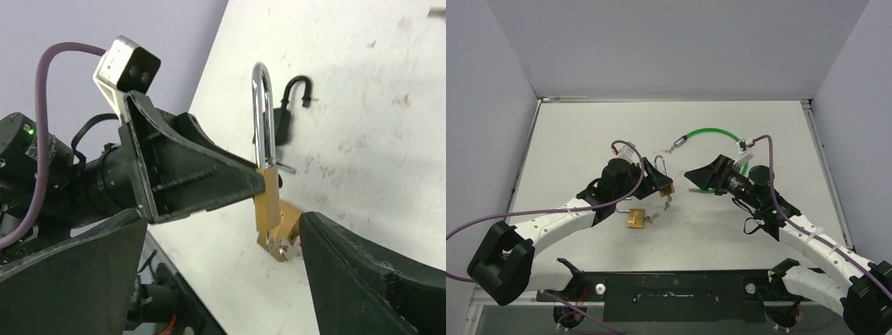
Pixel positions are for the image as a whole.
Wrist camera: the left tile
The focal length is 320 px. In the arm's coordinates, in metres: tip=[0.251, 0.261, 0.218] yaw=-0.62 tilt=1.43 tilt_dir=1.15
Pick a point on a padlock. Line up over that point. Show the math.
Padlock: at (269, 206)
Going straight down, the gripper lands at: (432, 266)
Gap right in the picture: about -0.040 m
Gap up in the picture: about 0.033 m
Picture right, in the arm's axes = (cos(yaw), sin(yaw)) = (cos(-0.62), sin(-0.62)) = (0.814, -0.581)
Picture up, in the arm's axes = (-sin(yaw), cos(yaw)) = (0.581, 0.814)
Move = gap right * picture right + gap up * picture up = -0.040 * (0.814, -0.581) + 0.033 * (0.581, 0.814) = (-0.013, 0.050) m
Target = tip + move = (0.251, 0.261) + (-0.013, 0.050) = (0.238, 0.311) m
Distance to move = sqrt((-0.013)^2 + 0.050^2) = 0.052 m
Lined up to begin with (within 0.02 m)? 0.052 >= 0.02, so no
